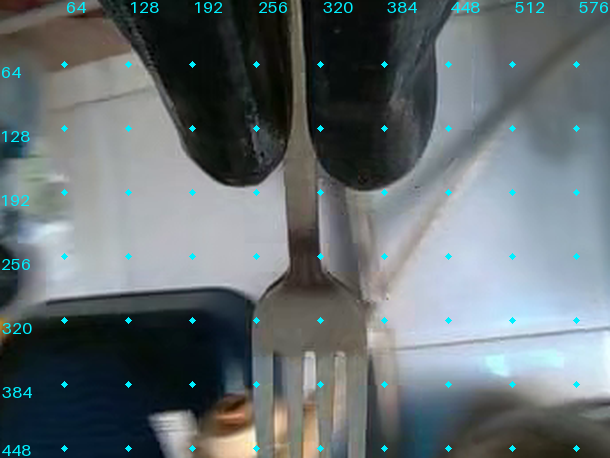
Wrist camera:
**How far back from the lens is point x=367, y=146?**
It's about 8.9 centimeters away.

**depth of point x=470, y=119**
That's 49.7 centimeters.

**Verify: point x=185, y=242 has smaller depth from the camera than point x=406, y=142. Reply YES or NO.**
NO

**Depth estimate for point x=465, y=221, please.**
Roughly 50.1 centimeters.

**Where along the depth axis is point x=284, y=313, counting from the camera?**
Roughly 13.3 centimeters from the viewpoint.

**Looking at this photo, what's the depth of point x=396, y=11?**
It's about 6.2 centimeters away.

